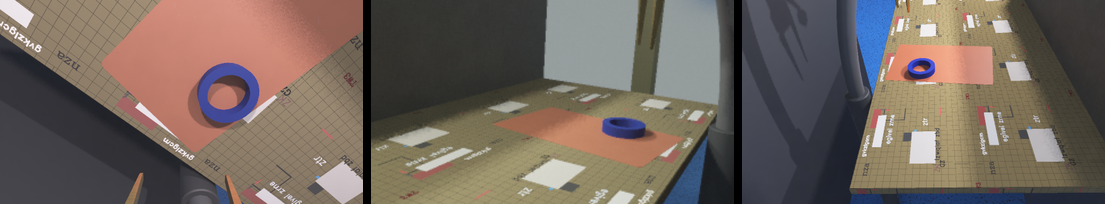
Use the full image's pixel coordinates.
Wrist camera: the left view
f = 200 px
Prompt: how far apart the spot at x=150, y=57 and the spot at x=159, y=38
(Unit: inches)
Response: It's about 1.4 inches.

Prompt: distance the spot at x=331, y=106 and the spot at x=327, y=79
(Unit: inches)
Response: Roughly 2.4 inches.

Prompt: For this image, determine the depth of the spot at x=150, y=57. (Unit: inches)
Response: The depth is 13.7 inches.

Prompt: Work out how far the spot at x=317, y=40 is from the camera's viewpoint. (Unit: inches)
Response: Roughly 13.5 inches.

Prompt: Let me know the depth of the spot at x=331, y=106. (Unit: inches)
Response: Maybe 15.4 inches.

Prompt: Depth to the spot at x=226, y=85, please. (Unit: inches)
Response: 14.6 inches from the camera.

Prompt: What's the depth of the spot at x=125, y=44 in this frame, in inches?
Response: 13.3 inches, roughly.

